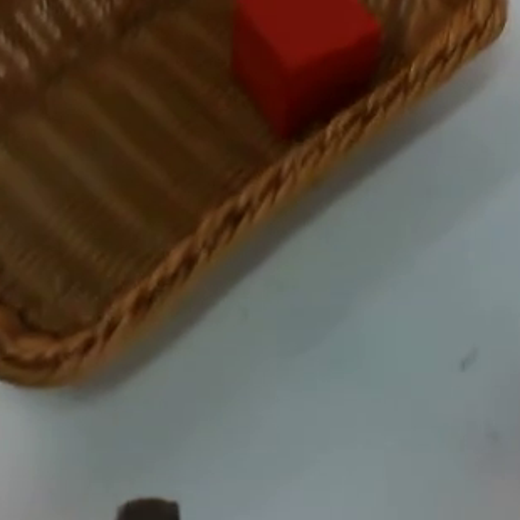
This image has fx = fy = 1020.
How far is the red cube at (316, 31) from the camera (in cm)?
48.9
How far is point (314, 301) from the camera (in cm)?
46.4
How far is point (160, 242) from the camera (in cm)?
46.8
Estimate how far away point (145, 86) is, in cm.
51.6
